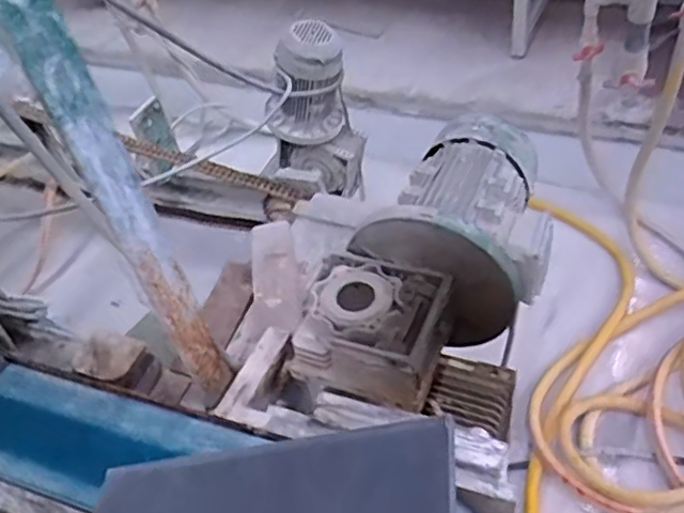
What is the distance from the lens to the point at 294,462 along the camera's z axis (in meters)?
0.482

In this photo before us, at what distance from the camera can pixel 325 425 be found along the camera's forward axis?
68.4cm

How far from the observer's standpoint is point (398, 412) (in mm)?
675

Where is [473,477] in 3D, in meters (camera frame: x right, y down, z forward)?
(0.128, 0.215, 0.634)

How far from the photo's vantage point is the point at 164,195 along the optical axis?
208.0 centimetres

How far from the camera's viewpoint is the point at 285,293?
0.981m

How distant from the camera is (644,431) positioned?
143.7 centimetres

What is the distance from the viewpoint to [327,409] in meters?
0.693

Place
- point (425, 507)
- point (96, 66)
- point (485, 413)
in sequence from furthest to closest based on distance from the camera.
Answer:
point (96, 66) > point (485, 413) > point (425, 507)

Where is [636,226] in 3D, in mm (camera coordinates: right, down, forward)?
(895, -93, 1959)

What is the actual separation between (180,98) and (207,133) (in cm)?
15.3

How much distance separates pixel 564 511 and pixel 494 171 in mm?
907

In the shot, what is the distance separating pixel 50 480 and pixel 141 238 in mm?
263

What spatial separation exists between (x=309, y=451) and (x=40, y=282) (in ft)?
4.455

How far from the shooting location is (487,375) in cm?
74.1

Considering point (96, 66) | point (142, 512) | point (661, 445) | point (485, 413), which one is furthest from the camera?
point (96, 66)

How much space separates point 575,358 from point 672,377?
0.224m

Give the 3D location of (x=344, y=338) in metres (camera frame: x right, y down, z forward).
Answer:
(0.003, 0.079, 0.640)

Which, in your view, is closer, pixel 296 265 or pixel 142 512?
pixel 142 512

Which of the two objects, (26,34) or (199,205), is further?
(199,205)

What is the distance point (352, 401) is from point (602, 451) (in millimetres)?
941

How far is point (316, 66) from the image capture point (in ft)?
4.893

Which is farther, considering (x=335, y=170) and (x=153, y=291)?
(x=335, y=170)
